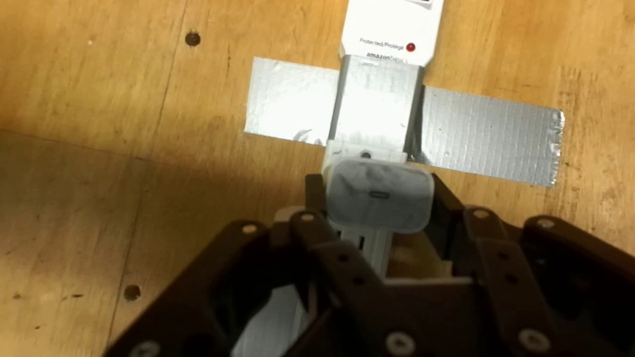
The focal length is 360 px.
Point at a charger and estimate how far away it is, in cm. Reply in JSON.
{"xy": [380, 200], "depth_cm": 15.3}
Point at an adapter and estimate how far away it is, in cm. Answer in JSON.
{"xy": [392, 29], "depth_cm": 19.8}
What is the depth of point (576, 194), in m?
0.21
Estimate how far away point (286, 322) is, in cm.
21.8
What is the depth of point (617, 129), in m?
0.22
